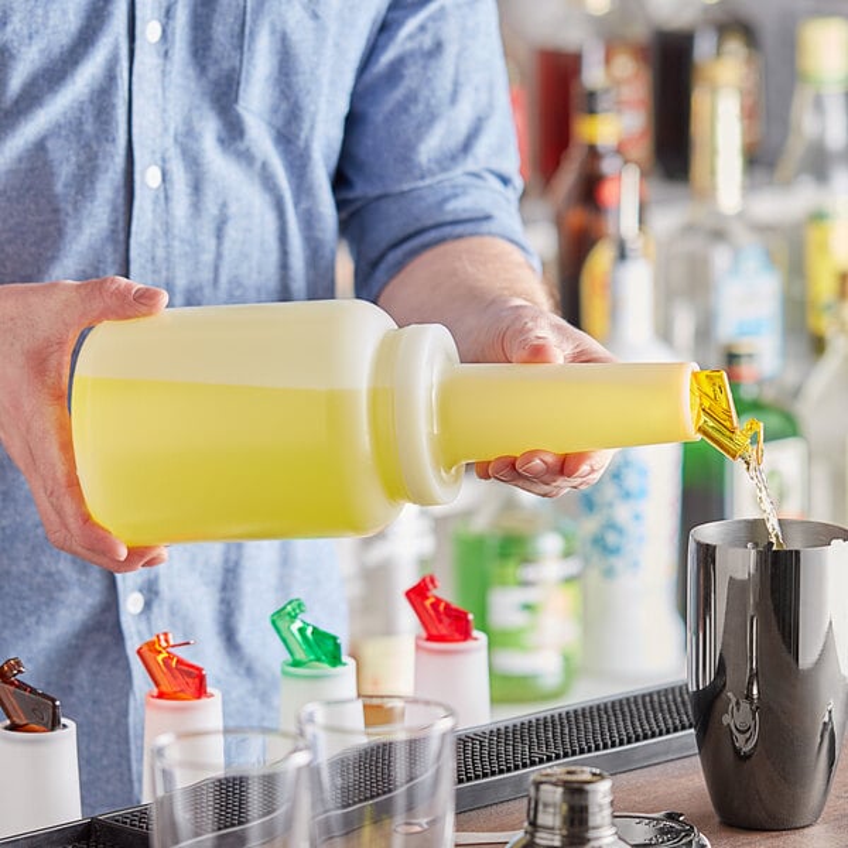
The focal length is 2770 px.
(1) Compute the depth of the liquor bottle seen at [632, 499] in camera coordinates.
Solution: approx. 196cm
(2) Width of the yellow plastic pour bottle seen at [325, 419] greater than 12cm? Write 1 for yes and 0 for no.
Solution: 0
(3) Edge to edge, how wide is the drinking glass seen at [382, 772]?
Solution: approx. 7cm
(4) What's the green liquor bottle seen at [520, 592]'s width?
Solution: approx. 9cm
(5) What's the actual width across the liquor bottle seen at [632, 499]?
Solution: approx. 7cm
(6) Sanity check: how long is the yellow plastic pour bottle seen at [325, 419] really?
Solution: approx. 28cm
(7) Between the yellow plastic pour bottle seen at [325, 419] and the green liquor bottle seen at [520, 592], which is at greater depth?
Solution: the green liquor bottle
